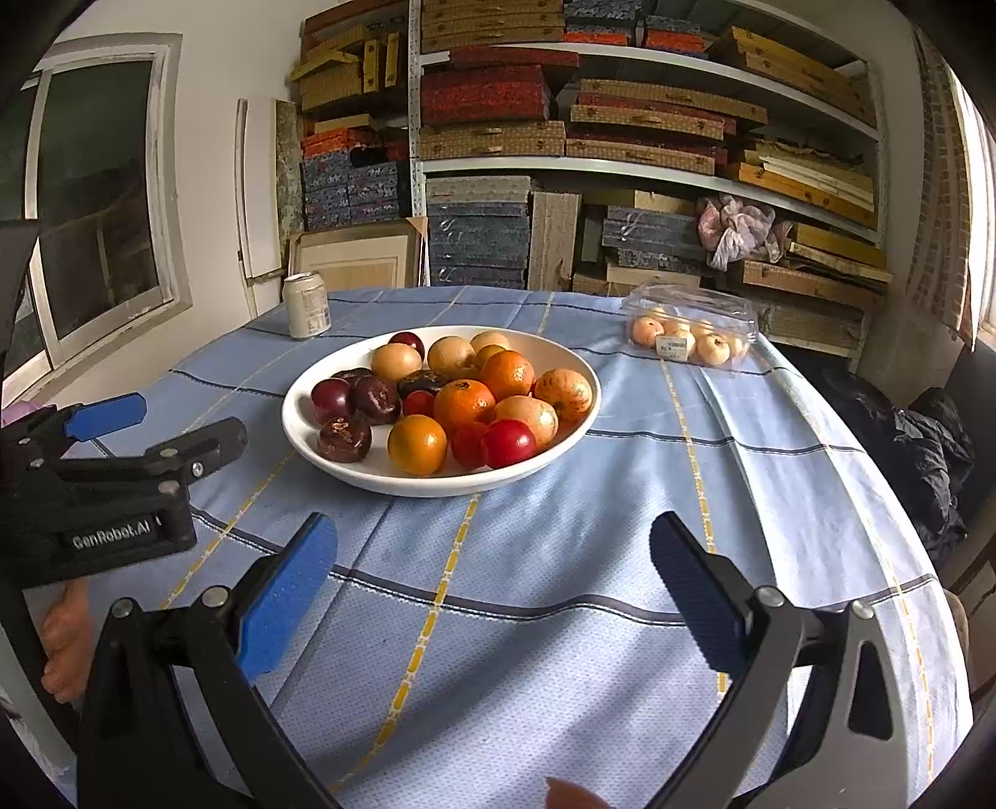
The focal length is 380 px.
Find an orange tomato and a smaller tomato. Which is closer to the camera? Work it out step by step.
Orange tomato: at (510, 374), depth ≈ 28.9 cm
Smaller tomato: at (506, 442), depth ≈ 22.1 cm
Depths: 22.1 < 28.9
Closer: smaller tomato
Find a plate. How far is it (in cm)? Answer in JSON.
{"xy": [444, 484], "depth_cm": 19.9}
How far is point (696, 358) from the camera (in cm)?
41.6
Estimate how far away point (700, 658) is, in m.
0.14
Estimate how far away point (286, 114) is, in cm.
112.6
